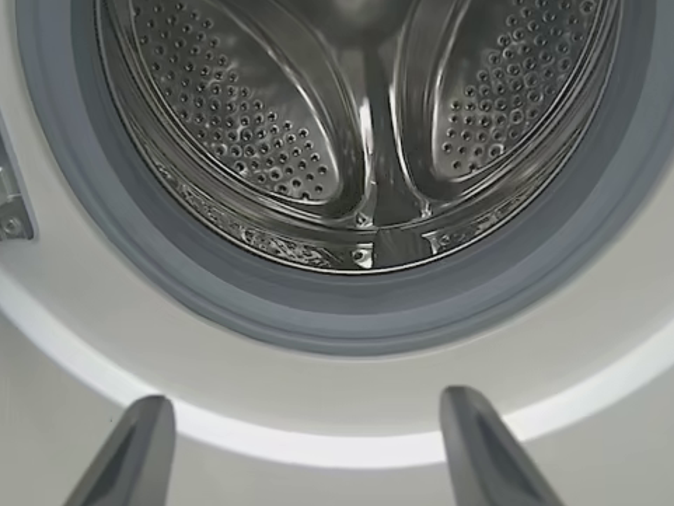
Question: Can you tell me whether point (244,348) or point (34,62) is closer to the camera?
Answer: point (34,62)

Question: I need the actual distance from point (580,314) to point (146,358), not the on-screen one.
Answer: 10.7 inches

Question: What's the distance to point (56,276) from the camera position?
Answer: 16.5 inches

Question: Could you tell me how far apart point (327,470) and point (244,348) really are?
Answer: 4.0 inches

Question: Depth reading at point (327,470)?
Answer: 17.8 inches

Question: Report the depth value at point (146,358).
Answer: 17.4 inches

